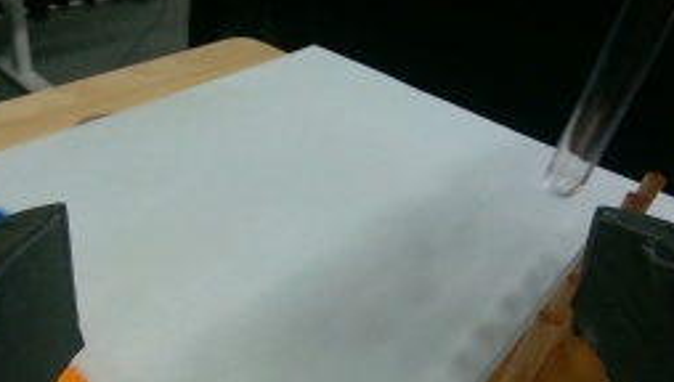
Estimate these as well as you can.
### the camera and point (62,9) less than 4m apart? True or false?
True.

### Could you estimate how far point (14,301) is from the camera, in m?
0.069m.

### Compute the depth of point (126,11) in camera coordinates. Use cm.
230.4cm.

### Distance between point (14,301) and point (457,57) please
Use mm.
988mm.

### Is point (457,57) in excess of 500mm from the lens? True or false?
True.

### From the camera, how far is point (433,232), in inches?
14.8in.

